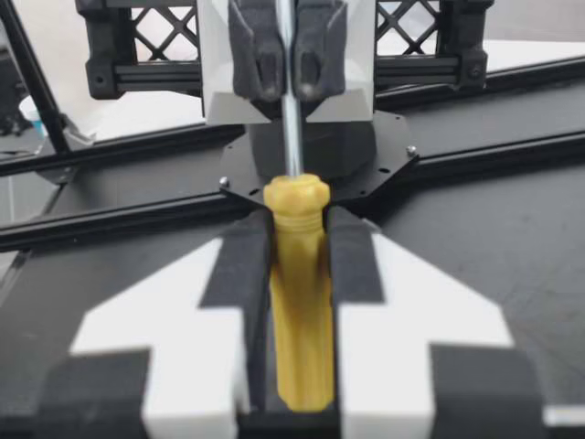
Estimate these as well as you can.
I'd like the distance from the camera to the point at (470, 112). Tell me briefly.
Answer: About 70.4 cm from the camera.
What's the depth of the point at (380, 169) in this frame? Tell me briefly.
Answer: It's about 57.1 cm away.
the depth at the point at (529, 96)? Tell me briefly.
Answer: I'd say 71.5 cm.
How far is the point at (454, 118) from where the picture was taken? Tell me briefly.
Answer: Its depth is about 69.9 cm.
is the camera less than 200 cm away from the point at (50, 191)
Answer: yes
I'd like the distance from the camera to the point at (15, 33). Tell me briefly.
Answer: Around 66.2 cm.
